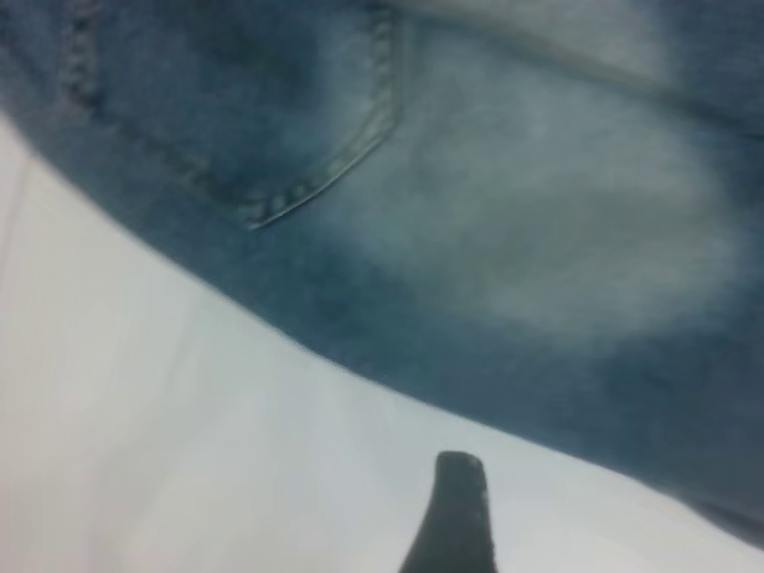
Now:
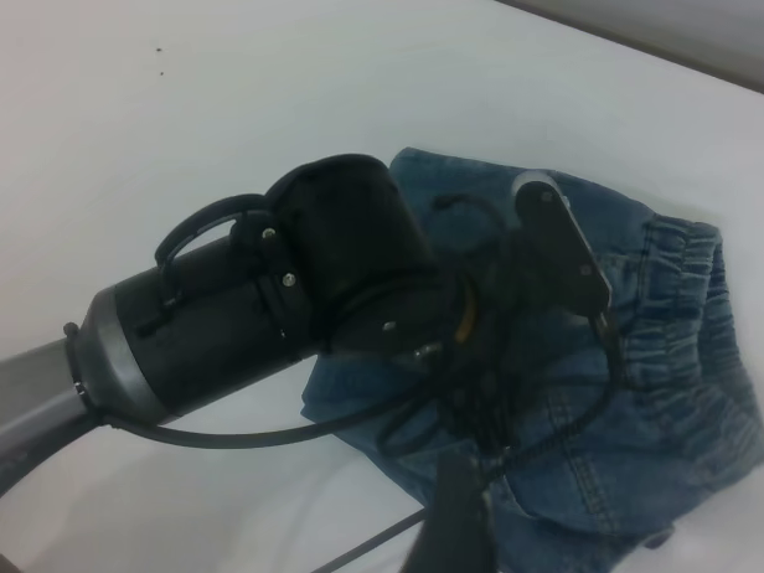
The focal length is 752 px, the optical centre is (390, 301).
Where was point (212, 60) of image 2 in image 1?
out of view
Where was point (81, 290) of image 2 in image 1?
out of view
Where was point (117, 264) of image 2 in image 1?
out of view
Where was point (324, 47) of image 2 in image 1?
out of view
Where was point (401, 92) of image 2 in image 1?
out of view
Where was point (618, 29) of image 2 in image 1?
out of view
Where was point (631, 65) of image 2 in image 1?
out of view
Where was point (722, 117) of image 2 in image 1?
out of view
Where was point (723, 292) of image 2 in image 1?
out of view
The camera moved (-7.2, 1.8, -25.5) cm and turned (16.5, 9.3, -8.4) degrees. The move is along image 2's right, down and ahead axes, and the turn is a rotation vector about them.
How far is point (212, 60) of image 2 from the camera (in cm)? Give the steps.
Match in image 1: out of view, so can't triangulate
Depth by eye ≈ 70.2 cm
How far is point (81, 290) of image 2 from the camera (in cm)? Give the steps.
Match in image 1: out of view, so can't triangulate
Depth by eye ≈ 67.6 cm
